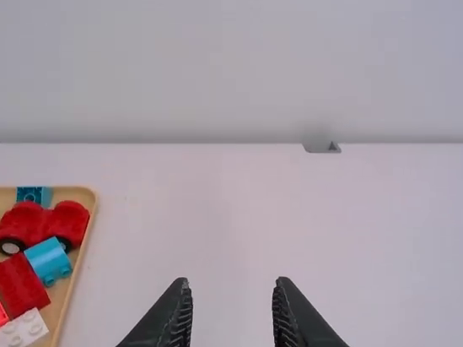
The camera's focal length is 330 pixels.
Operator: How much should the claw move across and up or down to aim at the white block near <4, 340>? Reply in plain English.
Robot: Shift 19.5 centimetres left and 17.9 centimetres down.
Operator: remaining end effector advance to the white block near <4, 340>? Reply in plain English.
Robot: 12.1 centimetres from the fingertips.
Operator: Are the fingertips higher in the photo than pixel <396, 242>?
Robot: No.
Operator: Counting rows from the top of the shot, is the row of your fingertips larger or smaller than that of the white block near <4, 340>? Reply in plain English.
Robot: The row number is smaller for the fingertips.
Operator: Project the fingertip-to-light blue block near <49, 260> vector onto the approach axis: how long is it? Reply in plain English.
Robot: 18.9 centimetres more.
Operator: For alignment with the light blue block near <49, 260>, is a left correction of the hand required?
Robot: Yes.
